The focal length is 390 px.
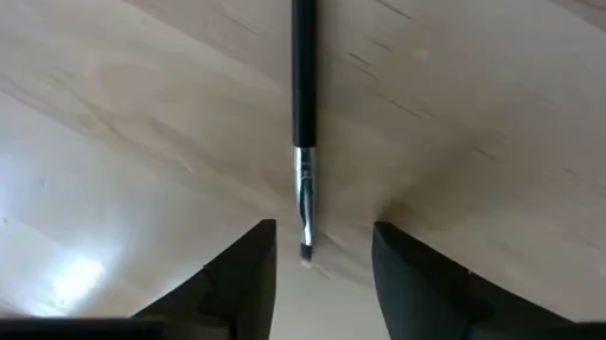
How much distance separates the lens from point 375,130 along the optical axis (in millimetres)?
100

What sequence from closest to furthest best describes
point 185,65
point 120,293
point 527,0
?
point 527,0 < point 185,65 < point 120,293

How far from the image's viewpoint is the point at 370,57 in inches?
3.67

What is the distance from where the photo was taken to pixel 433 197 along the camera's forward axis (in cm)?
10.3

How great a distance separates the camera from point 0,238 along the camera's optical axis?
0.14m

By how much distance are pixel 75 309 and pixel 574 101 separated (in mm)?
180

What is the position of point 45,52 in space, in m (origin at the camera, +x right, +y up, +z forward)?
(-0.075, 0.034, 0.110)

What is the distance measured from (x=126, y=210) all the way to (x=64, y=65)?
0.05 m

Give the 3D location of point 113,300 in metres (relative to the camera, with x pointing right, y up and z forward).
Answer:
(-0.072, -0.049, 0.143)

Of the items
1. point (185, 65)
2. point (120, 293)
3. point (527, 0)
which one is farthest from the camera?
point (120, 293)

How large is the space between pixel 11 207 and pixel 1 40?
0.06m

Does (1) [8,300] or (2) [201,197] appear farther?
(1) [8,300]

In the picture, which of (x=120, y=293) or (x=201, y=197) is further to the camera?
(x=120, y=293)

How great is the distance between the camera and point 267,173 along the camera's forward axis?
0.11m

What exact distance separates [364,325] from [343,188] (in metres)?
0.05

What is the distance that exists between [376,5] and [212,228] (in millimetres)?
79

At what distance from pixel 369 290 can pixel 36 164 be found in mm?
117

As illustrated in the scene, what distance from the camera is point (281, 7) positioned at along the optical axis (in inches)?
3.66

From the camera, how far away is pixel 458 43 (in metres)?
0.09

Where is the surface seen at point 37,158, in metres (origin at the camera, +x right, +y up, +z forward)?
(-0.088, 0.004, 0.125)

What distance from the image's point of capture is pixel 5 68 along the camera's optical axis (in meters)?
0.12

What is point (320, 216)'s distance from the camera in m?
0.11
